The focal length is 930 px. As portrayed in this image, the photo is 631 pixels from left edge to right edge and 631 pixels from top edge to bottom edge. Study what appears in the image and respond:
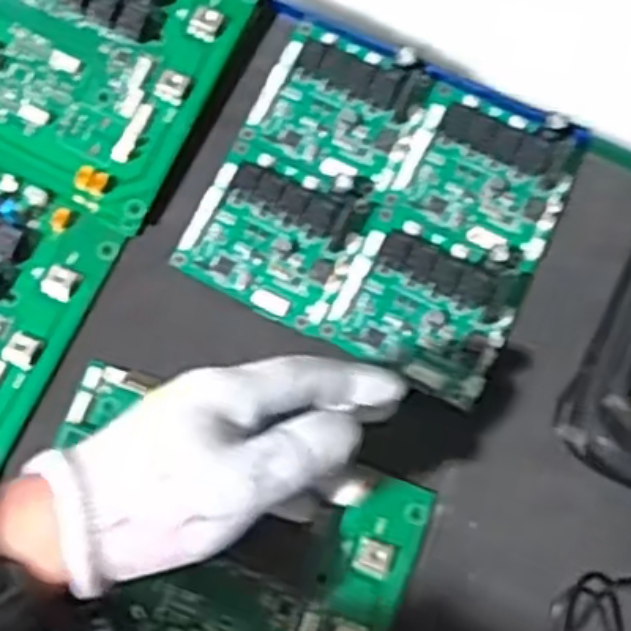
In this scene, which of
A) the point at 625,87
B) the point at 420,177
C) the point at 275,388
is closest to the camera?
the point at 275,388

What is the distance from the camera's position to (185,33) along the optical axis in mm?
547

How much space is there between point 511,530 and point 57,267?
289 mm

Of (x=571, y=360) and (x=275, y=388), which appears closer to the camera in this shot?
(x=275, y=388)

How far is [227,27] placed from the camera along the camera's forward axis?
554mm

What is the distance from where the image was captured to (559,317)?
0.558m

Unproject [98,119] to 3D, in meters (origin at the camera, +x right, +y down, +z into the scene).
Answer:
(-0.127, -0.115, 0.533)

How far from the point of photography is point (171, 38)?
54.6 cm

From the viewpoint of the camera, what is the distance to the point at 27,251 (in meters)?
0.524

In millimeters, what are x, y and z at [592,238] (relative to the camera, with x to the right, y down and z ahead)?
(158, -45, 572)

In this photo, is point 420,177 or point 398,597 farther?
point 420,177

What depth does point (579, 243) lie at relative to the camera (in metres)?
0.570

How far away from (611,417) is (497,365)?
0.214ft

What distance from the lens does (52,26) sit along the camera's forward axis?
53.1 cm

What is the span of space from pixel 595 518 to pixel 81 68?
1.256ft

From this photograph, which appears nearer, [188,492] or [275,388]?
[188,492]

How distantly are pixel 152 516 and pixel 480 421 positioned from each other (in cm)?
26.4

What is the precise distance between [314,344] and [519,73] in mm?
578

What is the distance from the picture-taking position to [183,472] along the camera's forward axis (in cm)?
32.2

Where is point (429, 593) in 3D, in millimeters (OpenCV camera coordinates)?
(58, 147, 512)

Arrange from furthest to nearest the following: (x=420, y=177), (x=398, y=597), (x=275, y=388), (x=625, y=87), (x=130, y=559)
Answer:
(x=625, y=87)
(x=420, y=177)
(x=398, y=597)
(x=275, y=388)
(x=130, y=559)

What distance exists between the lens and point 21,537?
0.309 meters
